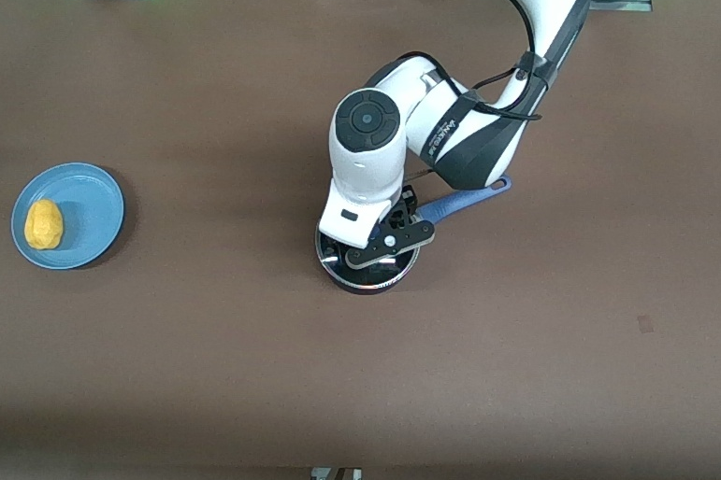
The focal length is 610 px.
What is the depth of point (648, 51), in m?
1.210
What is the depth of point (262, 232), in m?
1.097
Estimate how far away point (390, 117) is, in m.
0.628
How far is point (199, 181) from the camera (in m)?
1.125
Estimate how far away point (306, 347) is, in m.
1.028
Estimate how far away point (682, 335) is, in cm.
103.5
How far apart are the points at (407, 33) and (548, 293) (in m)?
0.571
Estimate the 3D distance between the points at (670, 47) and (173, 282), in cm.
105.7
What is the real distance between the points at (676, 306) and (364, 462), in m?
0.594
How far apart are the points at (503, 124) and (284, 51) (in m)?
0.667
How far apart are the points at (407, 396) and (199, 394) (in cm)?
34.1
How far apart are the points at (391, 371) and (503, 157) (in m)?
0.489
